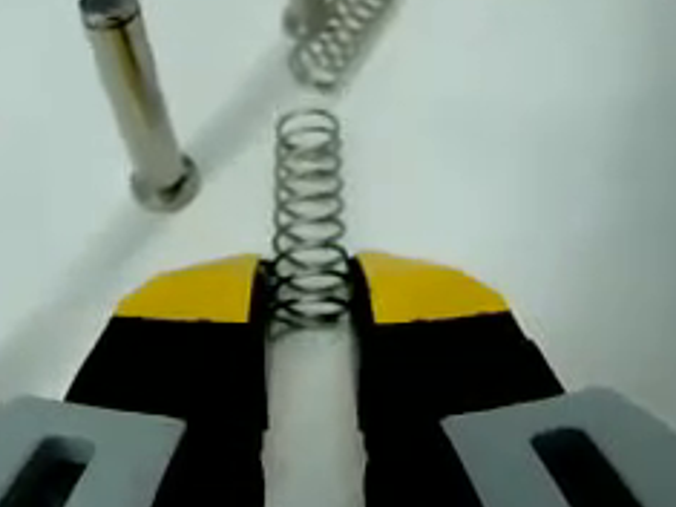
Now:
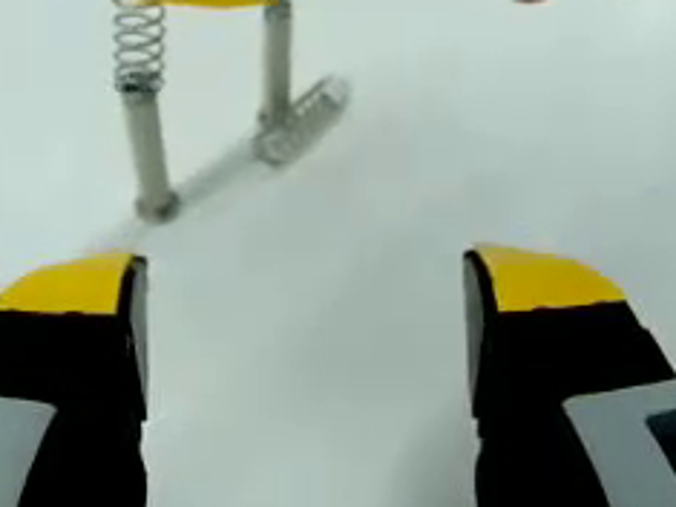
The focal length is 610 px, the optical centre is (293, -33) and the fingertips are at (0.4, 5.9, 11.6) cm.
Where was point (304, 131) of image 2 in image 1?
[353, 35]
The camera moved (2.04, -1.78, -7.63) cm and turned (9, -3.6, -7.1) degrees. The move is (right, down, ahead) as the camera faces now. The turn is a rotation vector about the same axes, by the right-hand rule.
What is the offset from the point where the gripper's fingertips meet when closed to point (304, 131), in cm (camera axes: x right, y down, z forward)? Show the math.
Match in image 1: (353, 35)
Lens distortion: small
Without the rotation = (353, 35) rotated by (-9, 3.6, 7.1) degrees = (379, 145)
Parallax in x = 379 - 304 = 75 px
Pixels from centre = 379 - 293 = 86 px
Depth = (focal length * move right - pixels from centre * move ahead) / parallax = (610 * 2.04 - 86 * (-7.63)) / 75 = (1244.4 - (-656.18)) / 75 = 1900.58 / 75 = 25.3 cm
Right of the camera: about 0.5 cm
Down from the camera: about 7.0 cm
From the fingertips = (right, down, depth) - fingertips = (0.5, 7.0, 25.3) - (0.4, 5.9, 11.6) = (0.1, 1.1, 13.7) cm
Is that point where the fingertips would close? no
